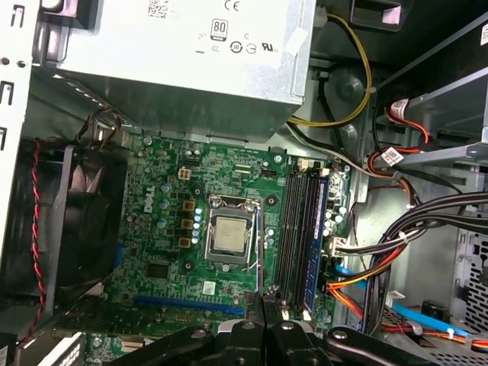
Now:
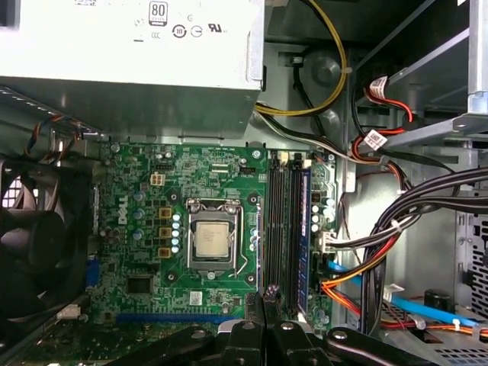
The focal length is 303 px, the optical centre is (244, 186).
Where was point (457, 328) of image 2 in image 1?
[450, 336]
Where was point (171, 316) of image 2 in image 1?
[185, 302]
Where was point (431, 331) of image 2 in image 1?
[427, 337]
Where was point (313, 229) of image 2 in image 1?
[324, 233]
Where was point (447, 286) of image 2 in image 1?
[444, 298]
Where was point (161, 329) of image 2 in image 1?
[176, 312]
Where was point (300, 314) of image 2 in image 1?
[306, 311]
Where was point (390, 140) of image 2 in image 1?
[405, 158]
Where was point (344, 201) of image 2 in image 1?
[354, 210]
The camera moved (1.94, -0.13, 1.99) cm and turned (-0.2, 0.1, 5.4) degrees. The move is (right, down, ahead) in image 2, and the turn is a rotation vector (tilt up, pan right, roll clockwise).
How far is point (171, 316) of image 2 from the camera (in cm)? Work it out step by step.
In image 1: (185, 302)
Lens distortion: small
With the camera's turn undone = (185, 302) rotated by (0.2, -0.1, -5.4) degrees = (196, 306)
Parallax in x = 196 - 171 = 25 px
Pixels from centre = 196 - 244 = -48 px
Depth = (focal length · move right - pixels from centre · move ahead) / parallax = (303 · 1.94 - (-48) · 1.99) / 25 = (587.82 - (-95.52)) / 25 = 683.34 / 25 = 27.3 cm
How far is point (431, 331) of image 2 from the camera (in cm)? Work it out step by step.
In image 1: (427, 337)
Lens distortion: small
With the camera's turn undone = (427, 337) rotated by (0.2, -0.1, -5.4) degrees = (439, 318)
Parallax in y = 318 - 331 = -13 px
Pixels from centre = 318 - 186 = 132 px
Depth = (focal length · move down - pixels from centre · move ahead) / parallax = (303 · (-0.13) - 132 · 1.99) / (-13) = (-39.39 - 262.68) / (-13) = -302.07 / (-13) = 23.2 cm
